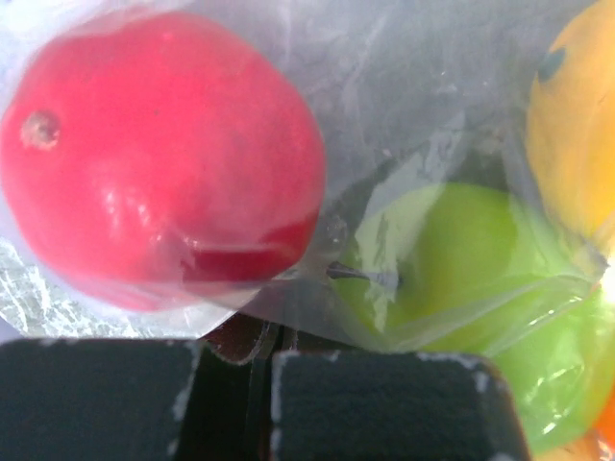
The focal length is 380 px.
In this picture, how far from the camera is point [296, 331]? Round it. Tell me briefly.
3 inches, roughly.
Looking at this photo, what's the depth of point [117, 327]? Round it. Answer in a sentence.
I'd estimate 9 inches.
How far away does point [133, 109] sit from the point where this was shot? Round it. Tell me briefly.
Depth: 4 inches.
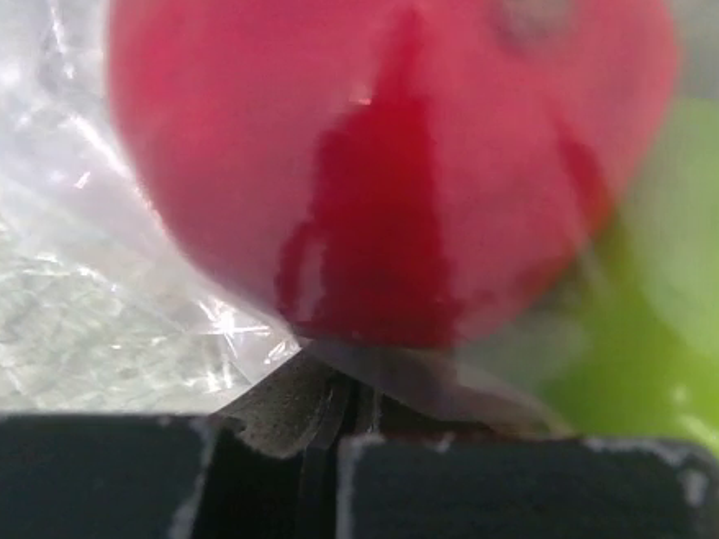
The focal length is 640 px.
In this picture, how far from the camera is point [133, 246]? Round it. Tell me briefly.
7 inches, roughly.
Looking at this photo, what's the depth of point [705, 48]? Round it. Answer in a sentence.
I'd estimate 5 inches.
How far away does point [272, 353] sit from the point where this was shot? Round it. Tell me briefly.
Depth: 8 inches.
